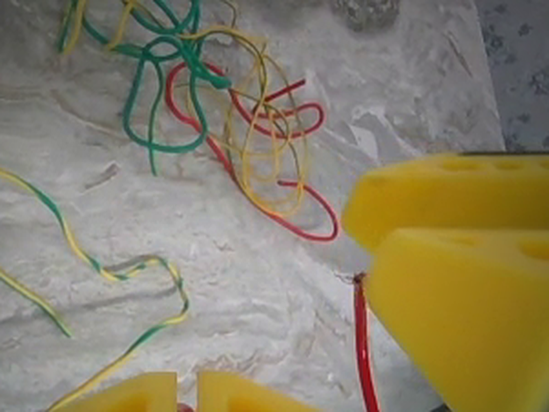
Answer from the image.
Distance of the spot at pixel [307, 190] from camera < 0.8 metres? Yes
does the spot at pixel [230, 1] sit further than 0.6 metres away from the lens No
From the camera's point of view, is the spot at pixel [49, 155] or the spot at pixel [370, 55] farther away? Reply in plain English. Looks like the spot at pixel [370, 55].
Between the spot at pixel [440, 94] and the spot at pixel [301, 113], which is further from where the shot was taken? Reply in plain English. The more distant is the spot at pixel [440, 94].
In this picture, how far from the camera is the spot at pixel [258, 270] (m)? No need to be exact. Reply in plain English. The depth is 0.43 metres.
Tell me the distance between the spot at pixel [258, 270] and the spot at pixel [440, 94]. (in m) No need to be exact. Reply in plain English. approx 0.28 metres
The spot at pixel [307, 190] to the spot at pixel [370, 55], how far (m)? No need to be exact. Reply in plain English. Just about 0.14 metres.
